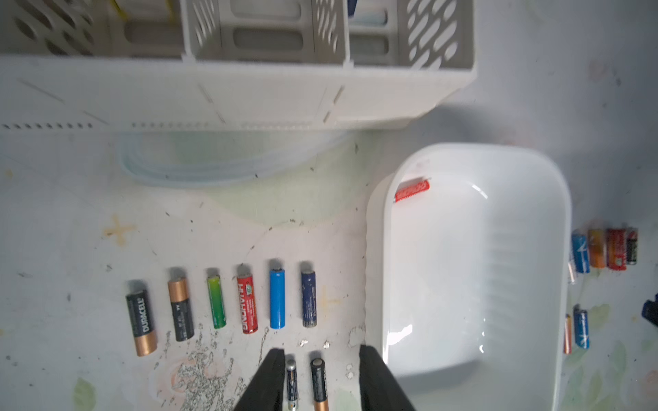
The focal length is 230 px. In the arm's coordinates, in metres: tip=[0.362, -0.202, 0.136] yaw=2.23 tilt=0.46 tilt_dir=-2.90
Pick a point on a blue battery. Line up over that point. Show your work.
Blue battery: pixel (277, 274)
Spot straight below the gripper: (296, 268)
Error right in the image: about -0.017 m
Error up in the image: about -0.003 m
Image right, in the arm's axes = (cos(yaw), sin(yaw)) = (cos(2.23), sin(2.23)) = (-0.612, 0.790)
Image up, in the arm's axes = (-sin(yaw), cos(yaw)) = (-0.790, -0.612)
Move = error right * image right + error up * image up = -0.017 * (-0.612, 0.790) + (-0.003) * (-0.790, -0.612) = (0.013, -0.012) m
Target = tip + move = (0.362, -0.202) + (0.013, -0.012) = (0.375, -0.214) m
Length of the move = sqrt(0.013^2 + (-0.012)^2) = 0.018 m
Already lined up (within 0.02 m)? 0.018 < 0.02, so yes
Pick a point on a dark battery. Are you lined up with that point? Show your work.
Dark battery: pixel (179, 297)
Spot straight below the gripper: (296, 268)
Error right in the image: about -0.097 m
Error up in the image: about -0.016 m
Image right, in the arm's axes = (cos(yaw), sin(yaw)) = (cos(2.23), sin(2.23)) = (-0.612, 0.790)
Image up, in the arm's axes = (-sin(yaw), cos(yaw)) = (-0.790, -0.612)
Move = error right * image right + error up * image up = -0.097 * (-0.612, 0.790) + (-0.016) * (-0.790, -0.612) = (0.072, -0.067) m
Target = tip + move = (0.362, -0.202) + (0.072, -0.067) = (0.434, -0.269) m
Length of the move = sqrt(0.072^2 + (-0.067)^2) = 0.098 m
Lined up (within 0.02 m)? 0.098 >= 0.02, so no
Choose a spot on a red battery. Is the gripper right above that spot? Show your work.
Red battery: pixel (245, 278)
Spot straight below the gripper: (296, 268)
Error right in the image: about -0.044 m
Error up in the image: about -0.004 m
Image right, in the arm's axes = (cos(yaw), sin(yaw)) = (cos(2.23), sin(2.23)) = (-0.612, 0.790)
Image up, in the arm's axes = (-sin(yaw), cos(yaw)) = (-0.790, -0.612)
Move = error right * image right + error up * image up = -0.044 * (-0.612, 0.790) + (-0.004) * (-0.790, -0.612) = (0.030, -0.032) m
Target = tip + move = (0.362, -0.202) + (0.030, -0.032) = (0.392, -0.234) m
Length of the move = sqrt(0.030^2 + (-0.032)^2) = 0.044 m
Lined up (within 0.02 m)? 0.044 >= 0.02, so no
